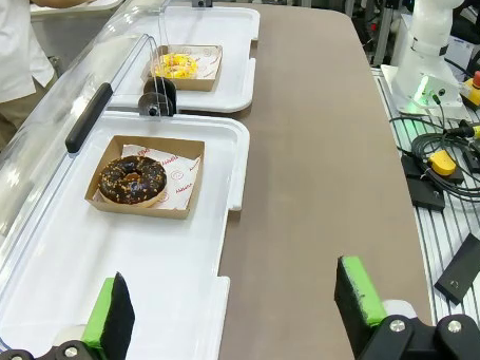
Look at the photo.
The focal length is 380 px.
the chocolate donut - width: 91 mm
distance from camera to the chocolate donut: 511 mm
